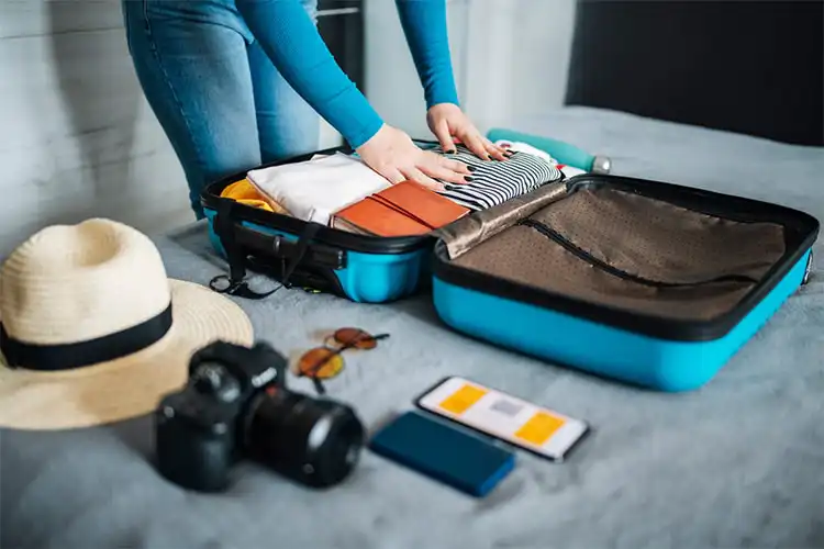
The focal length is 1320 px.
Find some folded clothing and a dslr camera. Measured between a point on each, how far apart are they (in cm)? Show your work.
Folded clothing: at (318, 186), depth ≈ 170.8 cm
Dslr camera: at (252, 423), depth ≈ 128.0 cm
Difference in the image plane ≈ 26.1 cm
Depth difference = 170.8 - 128.0 = 42.8 cm
Straight-line distance = sqrt(difference in the image plane^2 + depth difference^2) = sqrt(26.1^2 + 42.8^2) = 50.1 cm
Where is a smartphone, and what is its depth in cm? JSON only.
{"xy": [505, 416], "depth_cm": 139.2}
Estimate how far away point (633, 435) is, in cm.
137.9
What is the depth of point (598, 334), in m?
1.45
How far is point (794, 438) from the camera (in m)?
1.39
